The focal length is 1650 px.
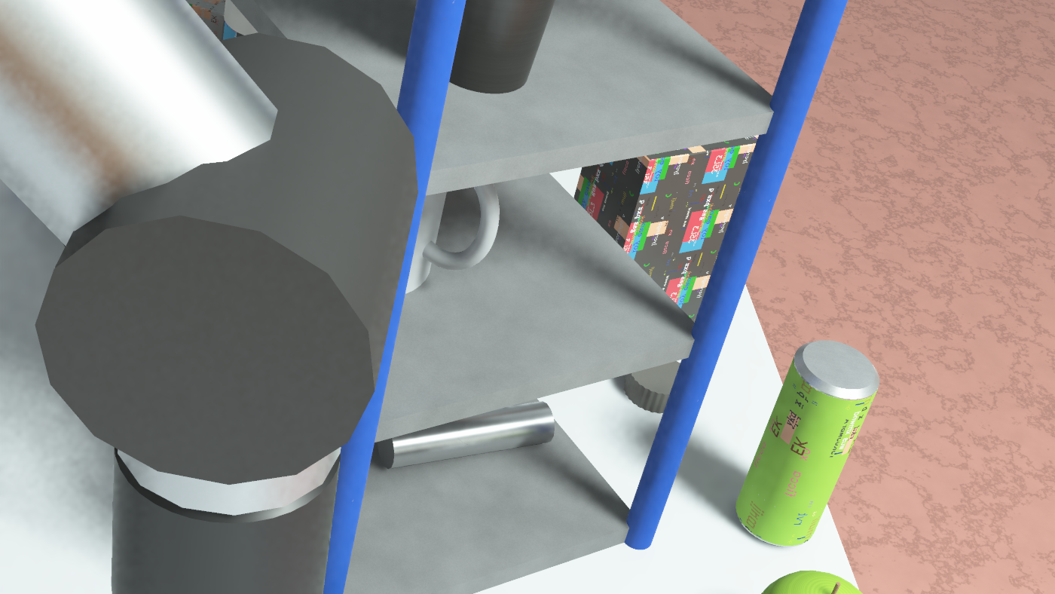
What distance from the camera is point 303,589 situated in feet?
1.71

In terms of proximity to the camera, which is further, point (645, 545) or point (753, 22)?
point (753, 22)

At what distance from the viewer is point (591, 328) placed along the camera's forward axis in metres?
0.92

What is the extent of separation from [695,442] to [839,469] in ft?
0.41

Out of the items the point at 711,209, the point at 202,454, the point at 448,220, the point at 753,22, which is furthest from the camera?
the point at 753,22

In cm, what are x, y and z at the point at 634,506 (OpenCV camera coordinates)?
(6.5, 12.8, 100.8)

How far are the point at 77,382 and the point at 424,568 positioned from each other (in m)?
0.54

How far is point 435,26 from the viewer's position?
667 millimetres

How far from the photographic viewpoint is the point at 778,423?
3.297 feet

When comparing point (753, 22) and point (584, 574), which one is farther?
point (753, 22)

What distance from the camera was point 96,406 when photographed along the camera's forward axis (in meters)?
0.44

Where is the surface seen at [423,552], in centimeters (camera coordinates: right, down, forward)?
(-6.1, 14.9, 96.3)

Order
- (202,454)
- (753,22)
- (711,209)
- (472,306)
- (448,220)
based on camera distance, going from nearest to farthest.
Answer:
(202,454)
(472,306)
(448,220)
(711,209)
(753,22)

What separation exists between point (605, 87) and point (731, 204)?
1.096 ft

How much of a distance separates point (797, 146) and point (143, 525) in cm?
296.6

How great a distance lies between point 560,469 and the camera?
104.5 centimetres

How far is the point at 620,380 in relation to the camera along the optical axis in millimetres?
1149

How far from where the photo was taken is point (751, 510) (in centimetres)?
104.2

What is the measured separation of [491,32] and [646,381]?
413 millimetres

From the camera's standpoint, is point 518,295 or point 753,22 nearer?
point 518,295

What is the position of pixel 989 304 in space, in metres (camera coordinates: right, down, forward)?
(0.853, 0.015, 3.044)

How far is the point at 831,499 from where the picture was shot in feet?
8.27

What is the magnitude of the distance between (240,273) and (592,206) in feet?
2.38
